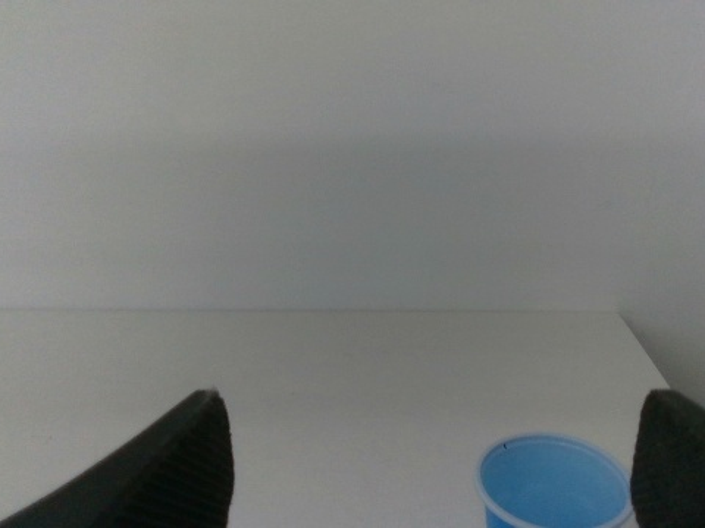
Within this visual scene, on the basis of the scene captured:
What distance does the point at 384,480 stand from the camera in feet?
1.389

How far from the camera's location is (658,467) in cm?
10.6

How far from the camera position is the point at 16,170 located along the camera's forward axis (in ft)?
2.102

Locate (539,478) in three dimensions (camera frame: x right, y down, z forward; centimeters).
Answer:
(9.7, 11.2, 34.0)

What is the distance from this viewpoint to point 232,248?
651mm

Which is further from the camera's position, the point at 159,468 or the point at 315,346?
the point at 315,346

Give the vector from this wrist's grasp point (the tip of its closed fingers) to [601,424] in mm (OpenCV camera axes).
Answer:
(166, 84, 355)

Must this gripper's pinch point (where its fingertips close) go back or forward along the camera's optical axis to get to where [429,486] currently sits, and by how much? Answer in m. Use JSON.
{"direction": "forward", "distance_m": 0.299}

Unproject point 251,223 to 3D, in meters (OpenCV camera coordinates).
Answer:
(-0.096, -0.039, 0.642)

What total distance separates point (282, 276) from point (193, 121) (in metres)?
0.168

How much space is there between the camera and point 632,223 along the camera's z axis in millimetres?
616

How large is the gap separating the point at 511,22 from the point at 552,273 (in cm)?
23.6

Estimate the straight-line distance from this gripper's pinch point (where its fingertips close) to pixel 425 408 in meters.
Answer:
0.393

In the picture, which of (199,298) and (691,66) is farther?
(199,298)

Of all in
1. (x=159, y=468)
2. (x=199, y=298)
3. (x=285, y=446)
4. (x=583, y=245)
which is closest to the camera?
(x=159, y=468)

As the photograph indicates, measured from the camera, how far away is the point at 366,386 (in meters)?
0.535

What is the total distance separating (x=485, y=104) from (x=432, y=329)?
213 mm

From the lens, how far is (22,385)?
21.87 inches

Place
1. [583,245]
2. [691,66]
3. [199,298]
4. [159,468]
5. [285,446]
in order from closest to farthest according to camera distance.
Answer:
[159,468]
[285,446]
[691,66]
[583,245]
[199,298]

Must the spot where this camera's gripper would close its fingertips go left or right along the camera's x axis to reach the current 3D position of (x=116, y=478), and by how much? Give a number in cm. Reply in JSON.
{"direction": "left", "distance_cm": 4.4}

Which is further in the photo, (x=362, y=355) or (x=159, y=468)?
(x=362, y=355)

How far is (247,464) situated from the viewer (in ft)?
1.455

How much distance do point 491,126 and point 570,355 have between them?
21.6 centimetres

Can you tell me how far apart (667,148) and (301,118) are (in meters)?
0.332

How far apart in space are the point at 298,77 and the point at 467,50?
0.150 m

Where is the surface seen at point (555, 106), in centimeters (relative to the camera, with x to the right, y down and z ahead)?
(18.1, -14.1, 58.4)

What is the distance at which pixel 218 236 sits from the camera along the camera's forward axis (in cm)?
64.8
